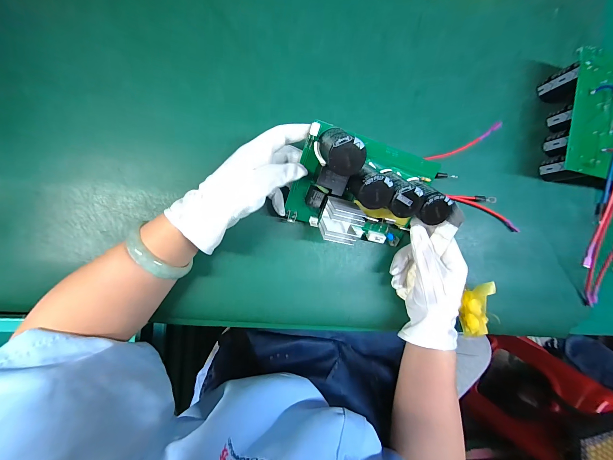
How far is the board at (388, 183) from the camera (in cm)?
28.8
